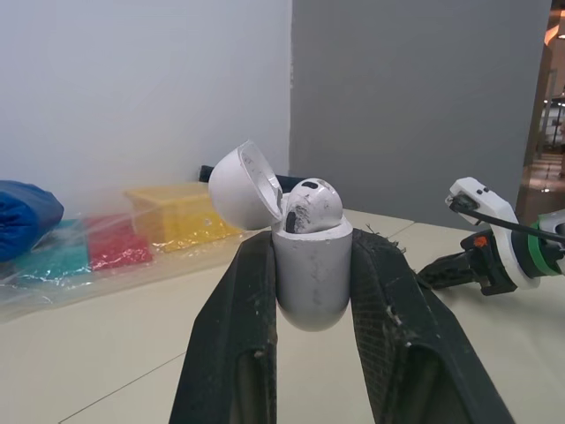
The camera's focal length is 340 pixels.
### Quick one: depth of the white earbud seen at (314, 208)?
Approximately 0.082 metres

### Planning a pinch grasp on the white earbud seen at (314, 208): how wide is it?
Approximately 0.013 metres

